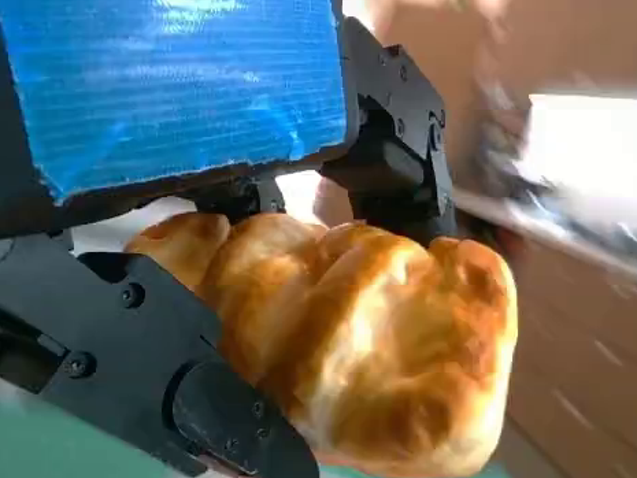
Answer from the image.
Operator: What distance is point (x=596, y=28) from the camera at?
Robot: 2.34m.
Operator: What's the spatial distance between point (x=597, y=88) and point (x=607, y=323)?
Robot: 1.08m.
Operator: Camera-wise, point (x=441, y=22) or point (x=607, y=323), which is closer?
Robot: Point (x=607, y=323).
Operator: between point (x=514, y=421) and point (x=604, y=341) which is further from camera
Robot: Point (x=514, y=421).
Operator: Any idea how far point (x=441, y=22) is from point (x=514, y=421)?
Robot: 2.21m.
